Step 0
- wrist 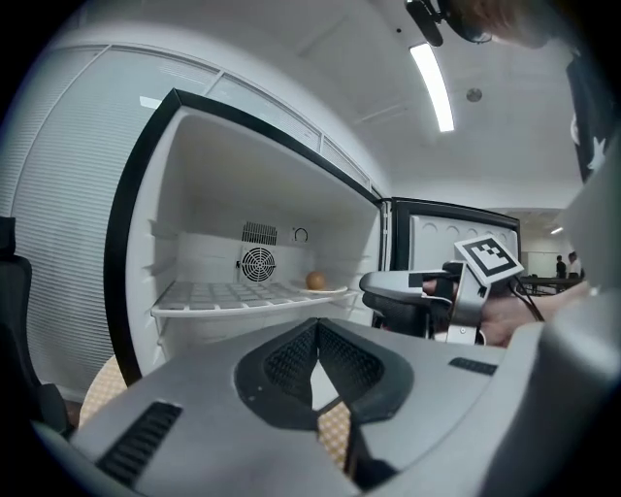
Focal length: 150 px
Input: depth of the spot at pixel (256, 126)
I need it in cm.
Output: Its depth is about 12.3 cm.
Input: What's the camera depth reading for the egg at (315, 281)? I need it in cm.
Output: I'd say 29.8 cm.
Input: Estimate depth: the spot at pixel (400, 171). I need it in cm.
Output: That's 241.2 cm.
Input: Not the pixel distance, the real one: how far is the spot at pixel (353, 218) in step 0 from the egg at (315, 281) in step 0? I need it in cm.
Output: Best guess: 17.3 cm.
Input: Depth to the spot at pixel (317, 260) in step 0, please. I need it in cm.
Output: Somewhere near 42.7 cm.
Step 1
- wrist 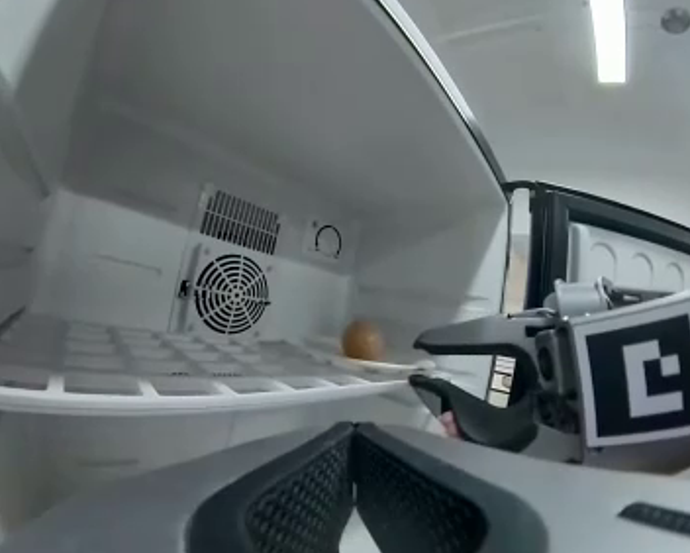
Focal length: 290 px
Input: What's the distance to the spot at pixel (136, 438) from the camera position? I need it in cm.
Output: Roughly 21.8 cm.
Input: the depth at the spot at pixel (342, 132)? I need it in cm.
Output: Maybe 22.0 cm.
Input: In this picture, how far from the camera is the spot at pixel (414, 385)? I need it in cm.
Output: Somewhere near 20.3 cm.
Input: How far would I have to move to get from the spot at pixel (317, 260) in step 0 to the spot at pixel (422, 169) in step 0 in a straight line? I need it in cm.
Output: It comes to 301.8 cm.
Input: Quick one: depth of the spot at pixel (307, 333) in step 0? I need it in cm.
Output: It's about 9.0 cm away.
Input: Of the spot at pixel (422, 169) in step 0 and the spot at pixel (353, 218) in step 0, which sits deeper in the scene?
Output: The spot at pixel (422, 169) in step 0 is further away.
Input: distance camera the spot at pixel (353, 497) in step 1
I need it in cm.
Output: 9.6 cm.
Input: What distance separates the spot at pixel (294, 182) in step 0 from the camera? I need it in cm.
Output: The depth is 21.8 cm.
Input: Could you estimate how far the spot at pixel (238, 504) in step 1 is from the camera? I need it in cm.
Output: 5.6 cm.
